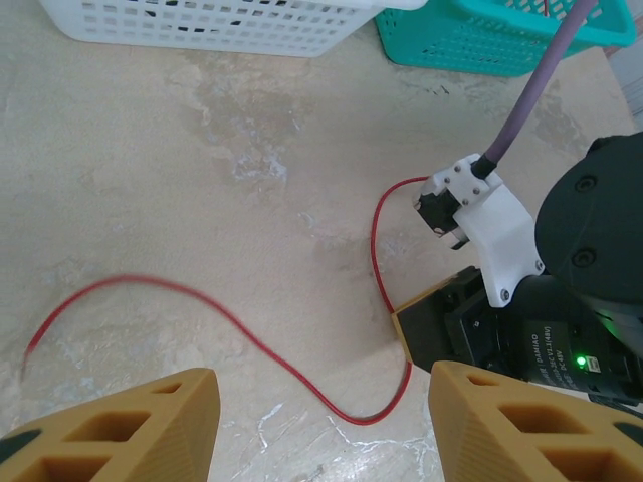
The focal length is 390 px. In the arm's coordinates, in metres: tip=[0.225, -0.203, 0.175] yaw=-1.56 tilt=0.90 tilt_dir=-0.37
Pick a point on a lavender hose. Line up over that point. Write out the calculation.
Lavender hose: at (544, 80)
Going straight down, the gripper lands at: (203, 381)
Offset right in the picture ≈ 0.094 m
Offset up in the picture ≈ 0.116 m
Picture right, in the arm's axes = (cos(yaw), sin(yaw)) = (cos(-1.56), sin(-1.56)) = (0.011, -1.000)
Picture up, in the arm's axes = (-sin(yaw), cos(yaw)) = (1.000, 0.011)
Move = offset right × picture right + offset up × picture up = 0.094 × (0.011, -1.000) + 0.116 × (1.000, 0.011) = (0.117, -0.093) m
Target = tip + move = (0.225, -0.203) + (0.117, -0.093) = (0.342, -0.296) m
Length of the move = √(0.117² + (-0.093)²) = 0.149 m
Lined up to begin with (within 0.02 m)? 0.149 ≥ 0.02, so no
